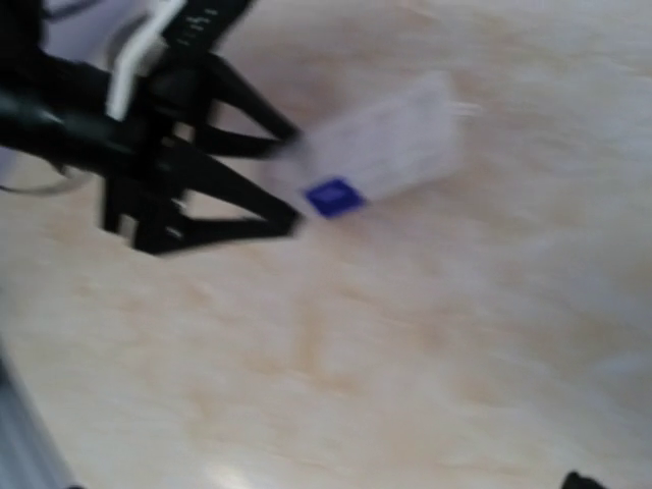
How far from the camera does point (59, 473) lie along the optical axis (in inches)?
14.95

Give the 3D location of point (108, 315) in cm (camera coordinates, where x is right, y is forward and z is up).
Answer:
(-18.5, 43.1, -6.1)

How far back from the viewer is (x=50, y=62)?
0.815 feet

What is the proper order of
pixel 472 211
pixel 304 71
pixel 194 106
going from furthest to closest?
pixel 304 71 → pixel 472 211 → pixel 194 106

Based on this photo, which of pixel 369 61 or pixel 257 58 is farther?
pixel 257 58

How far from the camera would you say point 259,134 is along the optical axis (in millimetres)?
441

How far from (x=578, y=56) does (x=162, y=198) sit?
0.984 ft

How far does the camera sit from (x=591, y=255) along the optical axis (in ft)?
0.911

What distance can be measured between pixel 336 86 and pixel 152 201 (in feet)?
0.773

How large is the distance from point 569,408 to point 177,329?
278 millimetres

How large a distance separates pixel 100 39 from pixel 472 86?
1.899ft

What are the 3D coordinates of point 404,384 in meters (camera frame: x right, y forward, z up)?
(0.049, 0.294, -0.081)

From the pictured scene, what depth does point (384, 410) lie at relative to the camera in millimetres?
293

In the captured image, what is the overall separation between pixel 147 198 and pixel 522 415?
0.223 m

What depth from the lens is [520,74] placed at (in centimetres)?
35.3

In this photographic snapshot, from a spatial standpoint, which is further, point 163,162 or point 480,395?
point 480,395

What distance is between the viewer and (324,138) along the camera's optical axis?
316 mm

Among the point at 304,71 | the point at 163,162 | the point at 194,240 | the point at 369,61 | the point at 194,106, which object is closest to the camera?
the point at 163,162

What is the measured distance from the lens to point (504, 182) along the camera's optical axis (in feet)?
1.057

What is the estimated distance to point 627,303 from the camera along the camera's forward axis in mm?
257

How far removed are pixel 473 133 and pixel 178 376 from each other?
27.4 centimetres

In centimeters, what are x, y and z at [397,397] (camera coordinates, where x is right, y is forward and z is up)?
(4.4, 29.3, -8.9)

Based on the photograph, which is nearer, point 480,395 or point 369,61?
point 480,395
